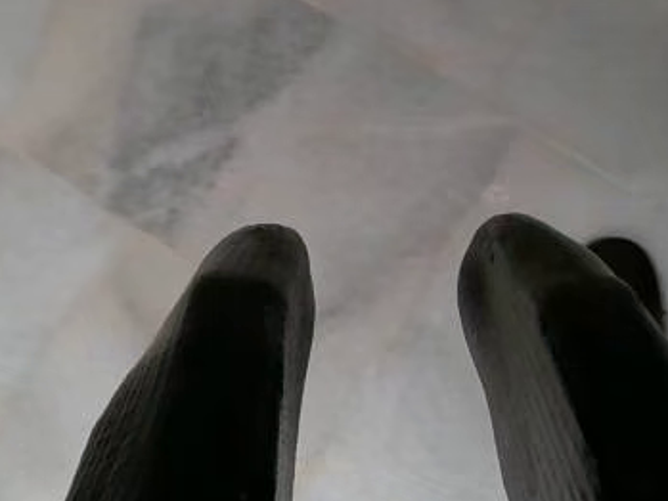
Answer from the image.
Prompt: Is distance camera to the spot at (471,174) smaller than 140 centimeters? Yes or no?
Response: yes

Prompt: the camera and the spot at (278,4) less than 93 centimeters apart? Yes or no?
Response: yes

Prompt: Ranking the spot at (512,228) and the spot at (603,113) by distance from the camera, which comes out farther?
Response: the spot at (603,113)

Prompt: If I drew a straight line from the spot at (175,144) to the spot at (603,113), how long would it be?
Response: around 37.4 centimeters

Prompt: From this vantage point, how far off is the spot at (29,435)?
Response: around 77.4 centimeters

